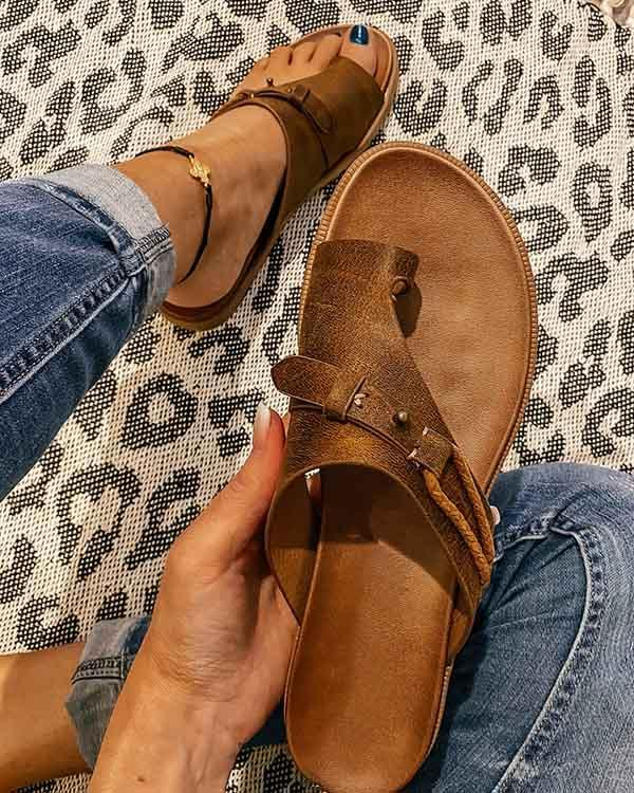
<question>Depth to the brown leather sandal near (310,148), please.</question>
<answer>72.1 centimetres.</answer>
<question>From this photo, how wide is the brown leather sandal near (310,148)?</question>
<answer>8.7 centimetres wide.</answer>
